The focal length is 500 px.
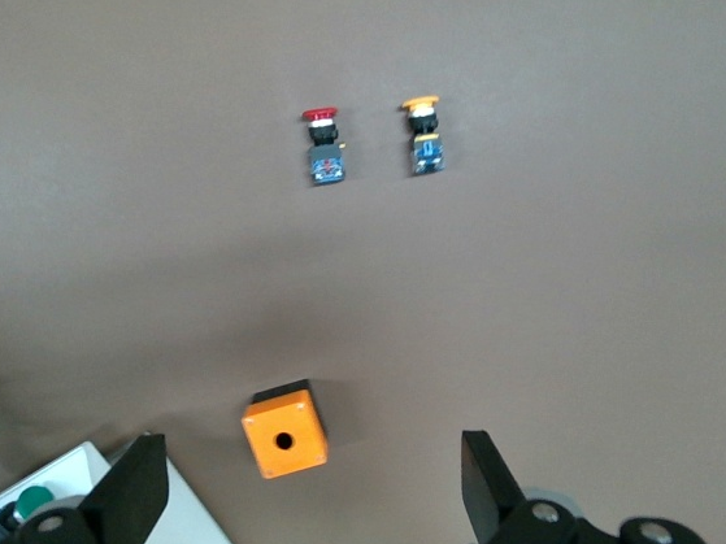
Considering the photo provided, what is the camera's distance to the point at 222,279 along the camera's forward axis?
0.58 m

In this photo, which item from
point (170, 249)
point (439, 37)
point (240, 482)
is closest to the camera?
point (439, 37)

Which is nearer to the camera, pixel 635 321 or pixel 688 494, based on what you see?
pixel 635 321

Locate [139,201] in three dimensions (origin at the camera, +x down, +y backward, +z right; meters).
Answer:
(-0.080, -0.558, -0.253)

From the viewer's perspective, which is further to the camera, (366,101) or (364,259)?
(364,259)

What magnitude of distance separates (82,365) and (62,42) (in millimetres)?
370

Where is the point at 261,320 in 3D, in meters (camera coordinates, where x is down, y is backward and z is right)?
(0.056, -0.591, -0.119)

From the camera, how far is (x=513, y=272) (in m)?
0.58

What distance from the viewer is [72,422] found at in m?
0.61

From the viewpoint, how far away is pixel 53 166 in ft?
1.80

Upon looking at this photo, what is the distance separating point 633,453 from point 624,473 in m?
0.03

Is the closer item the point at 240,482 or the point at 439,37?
the point at 439,37

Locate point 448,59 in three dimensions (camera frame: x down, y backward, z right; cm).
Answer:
(-22.7, -53.1, 9.1)

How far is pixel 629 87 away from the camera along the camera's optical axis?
1.775 feet

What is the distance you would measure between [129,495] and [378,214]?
46.5cm

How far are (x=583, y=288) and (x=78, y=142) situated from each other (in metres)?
0.60

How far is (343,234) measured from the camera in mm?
570

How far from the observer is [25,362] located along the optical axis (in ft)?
1.96

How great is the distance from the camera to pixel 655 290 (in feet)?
1.94

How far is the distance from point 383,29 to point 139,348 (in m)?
0.46

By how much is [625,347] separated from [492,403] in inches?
6.67

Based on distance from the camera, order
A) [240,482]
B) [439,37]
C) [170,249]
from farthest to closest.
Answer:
[240,482] → [170,249] → [439,37]

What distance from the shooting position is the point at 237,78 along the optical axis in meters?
0.53
